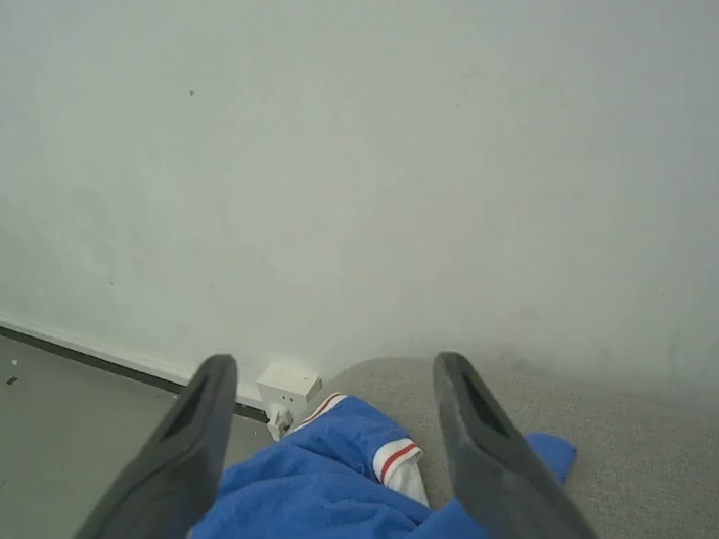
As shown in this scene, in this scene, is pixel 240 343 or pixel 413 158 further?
pixel 240 343

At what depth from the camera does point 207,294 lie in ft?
2.468

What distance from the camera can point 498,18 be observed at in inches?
15.66

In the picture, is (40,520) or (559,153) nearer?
(559,153)

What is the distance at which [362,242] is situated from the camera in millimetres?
573

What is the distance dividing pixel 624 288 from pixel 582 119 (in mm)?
165

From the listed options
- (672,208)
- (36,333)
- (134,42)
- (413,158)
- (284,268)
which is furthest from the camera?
(36,333)

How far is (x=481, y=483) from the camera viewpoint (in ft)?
0.253

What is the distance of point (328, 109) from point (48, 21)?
363 millimetres

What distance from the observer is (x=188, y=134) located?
0.594 m

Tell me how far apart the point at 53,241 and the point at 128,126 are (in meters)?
0.355

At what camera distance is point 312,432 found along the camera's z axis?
39.4 centimetres

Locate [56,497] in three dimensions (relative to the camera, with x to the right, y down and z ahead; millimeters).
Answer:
(-515, 385, 793)

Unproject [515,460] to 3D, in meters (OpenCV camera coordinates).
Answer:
(0.025, 0.030, 0.075)

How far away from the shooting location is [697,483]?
0.328 m

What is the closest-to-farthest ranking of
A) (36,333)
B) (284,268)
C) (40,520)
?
(284,268)
(40,520)
(36,333)

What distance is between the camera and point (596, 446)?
36.5 centimetres

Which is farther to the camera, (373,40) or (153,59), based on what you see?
(153,59)

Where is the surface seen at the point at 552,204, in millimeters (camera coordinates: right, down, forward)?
(172, -57, 454)

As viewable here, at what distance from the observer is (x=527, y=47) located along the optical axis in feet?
1.309

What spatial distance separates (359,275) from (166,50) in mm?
315

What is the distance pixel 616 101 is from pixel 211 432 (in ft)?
1.345

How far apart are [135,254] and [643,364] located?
2.298ft
